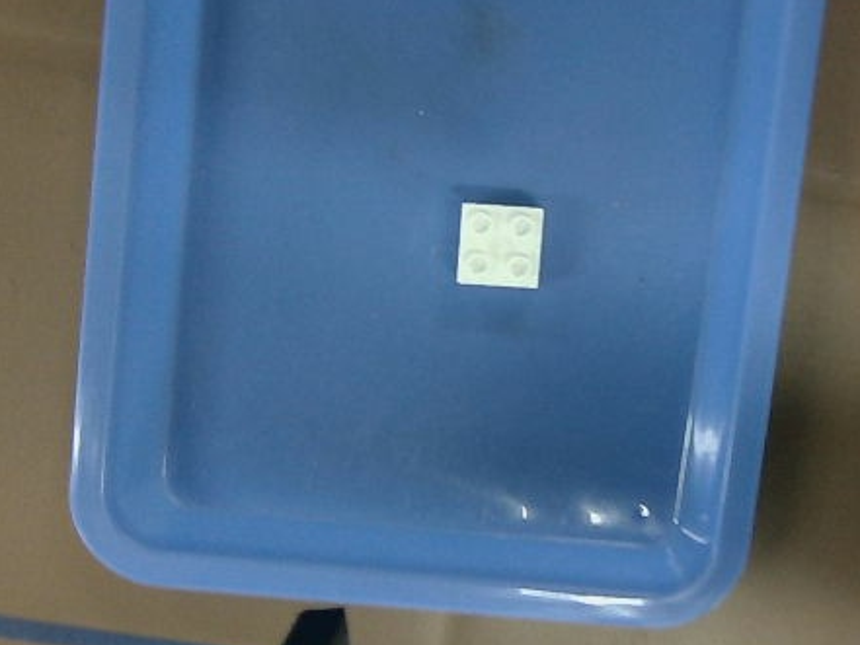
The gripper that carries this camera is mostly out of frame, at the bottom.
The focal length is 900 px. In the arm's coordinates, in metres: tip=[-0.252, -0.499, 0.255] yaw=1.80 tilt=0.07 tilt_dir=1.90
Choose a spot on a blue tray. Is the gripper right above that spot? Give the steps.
Blue tray: at (383, 26)
Spot straight below the gripper: (551, 371)
Offset right in the image ≈ -0.068 m
Offset up in the image ≈ 0.147 m
Image right, in the arm's axes = (cos(yaw), sin(yaw)) = (cos(1.80), sin(1.80)) = (-0.227, 0.974)
Image up, in the arm's axes = (-sin(yaw), cos(yaw)) = (-0.974, -0.227)
Move = offset right · image right + offset up · image up = -0.068 · (-0.227, 0.974) + 0.147 · (-0.974, -0.227) = (-0.128, -0.100) m
Goal = tip + move = (-0.252, -0.499) + (-0.128, -0.100) = (-0.380, -0.599) m
Distance to move = √((-0.128)² + (-0.100)²) = 0.162 m
Lined up (within 0.02 m)? 0.162 ≥ 0.02, so no
